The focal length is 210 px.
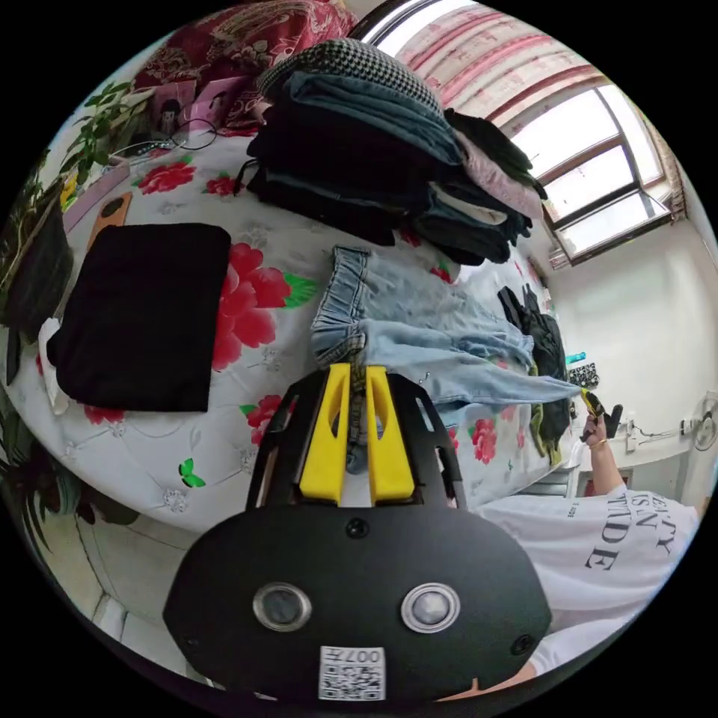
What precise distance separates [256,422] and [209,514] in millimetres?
132

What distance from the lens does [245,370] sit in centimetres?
23.5

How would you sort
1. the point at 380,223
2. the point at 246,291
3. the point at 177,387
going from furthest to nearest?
the point at 380,223 > the point at 246,291 > the point at 177,387

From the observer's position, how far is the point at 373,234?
0.39m

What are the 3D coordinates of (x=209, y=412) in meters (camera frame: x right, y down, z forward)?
(-0.178, 0.054, 0.203)

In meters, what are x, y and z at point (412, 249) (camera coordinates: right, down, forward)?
(0.122, -0.288, 0.466)

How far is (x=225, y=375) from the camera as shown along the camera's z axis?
22.2cm

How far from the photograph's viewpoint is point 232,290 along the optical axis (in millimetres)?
241

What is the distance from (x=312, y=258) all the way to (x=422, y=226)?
311mm

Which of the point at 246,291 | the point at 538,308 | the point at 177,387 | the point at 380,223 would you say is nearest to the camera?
the point at 177,387

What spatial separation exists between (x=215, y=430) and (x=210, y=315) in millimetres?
136

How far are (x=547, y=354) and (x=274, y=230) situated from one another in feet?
3.44

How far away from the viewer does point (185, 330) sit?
185mm

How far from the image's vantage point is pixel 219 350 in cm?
22.2

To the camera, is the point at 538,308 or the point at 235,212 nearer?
the point at 235,212

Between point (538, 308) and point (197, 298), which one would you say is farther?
point (538, 308)

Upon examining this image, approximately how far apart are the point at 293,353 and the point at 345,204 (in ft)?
1.02

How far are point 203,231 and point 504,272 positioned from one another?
1153mm

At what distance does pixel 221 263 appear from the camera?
220 mm

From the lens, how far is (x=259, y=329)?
253 millimetres

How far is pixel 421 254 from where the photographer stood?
0.48 m

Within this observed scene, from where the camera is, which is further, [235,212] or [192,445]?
[235,212]

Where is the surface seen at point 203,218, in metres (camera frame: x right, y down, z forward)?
(-0.257, -0.235, 0.227)
